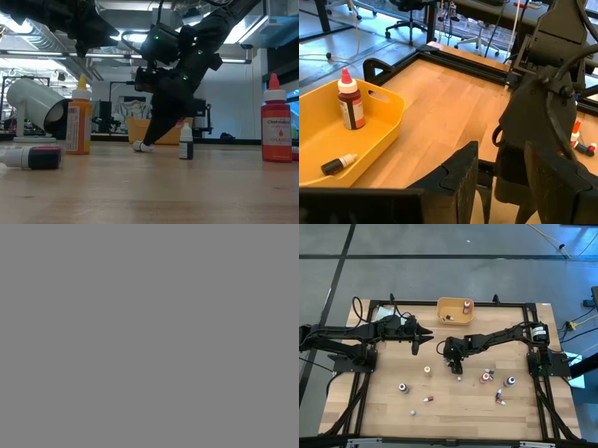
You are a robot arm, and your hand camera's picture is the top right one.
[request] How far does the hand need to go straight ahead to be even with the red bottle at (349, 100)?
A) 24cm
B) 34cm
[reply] A
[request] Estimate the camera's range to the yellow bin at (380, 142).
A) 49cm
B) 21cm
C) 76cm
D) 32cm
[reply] D
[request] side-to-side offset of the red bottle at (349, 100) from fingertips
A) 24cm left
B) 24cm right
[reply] A
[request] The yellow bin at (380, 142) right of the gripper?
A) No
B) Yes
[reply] A
